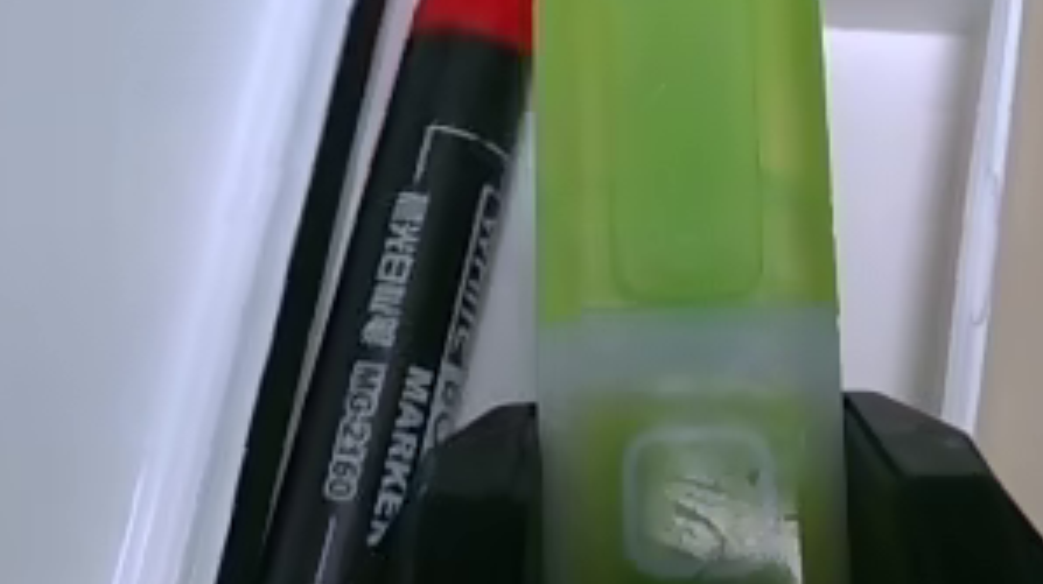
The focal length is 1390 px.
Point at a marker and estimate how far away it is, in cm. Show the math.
Pixel: (390, 365)
Opposite edges: (336, 279), (478, 319)
Span in the image = sqrt((478 - 336)^2 + (319 - 279)^2) = 148 px
True span ≈ 1.8 cm
Depth = focal length * true span / span in the image = 1390 * 1.8 / 148 = 16.9 cm
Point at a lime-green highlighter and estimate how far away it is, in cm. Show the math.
Pixel: (694, 463)
Opposite edges: (542, 480), (843, 463)
Span in the image = sqrt((843 - 542)^2 + (480 - 463)^2) = 301 px
True span ≈ 2.2 cm
Depth = focal length * true span / span in the image = 1390 * 2.2 / 301 = 10.2 cm
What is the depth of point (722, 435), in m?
0.102
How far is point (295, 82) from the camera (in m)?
0.186
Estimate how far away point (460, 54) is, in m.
0.180
